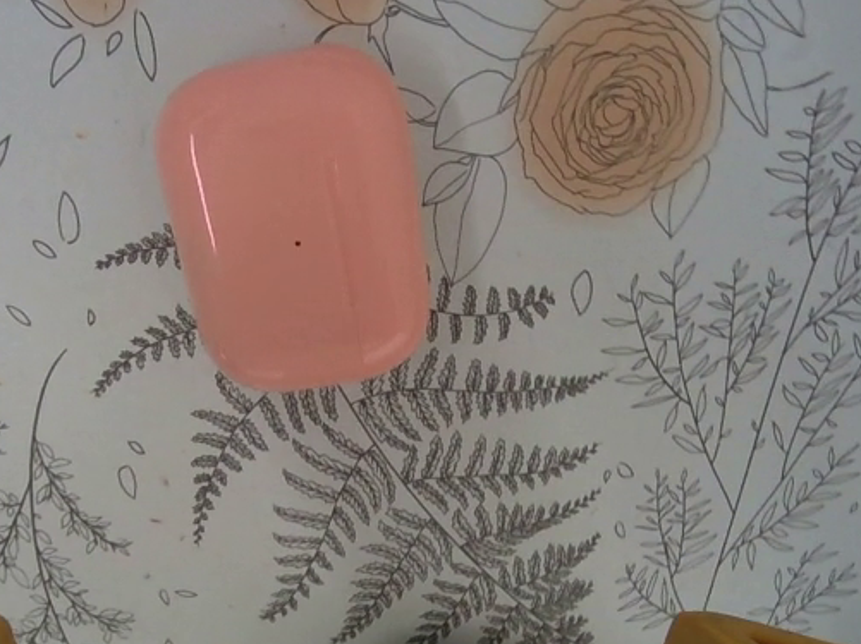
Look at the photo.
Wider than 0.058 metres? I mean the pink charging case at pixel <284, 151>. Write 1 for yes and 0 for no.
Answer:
0
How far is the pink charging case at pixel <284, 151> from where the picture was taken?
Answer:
About 0.111 metres from the camera.
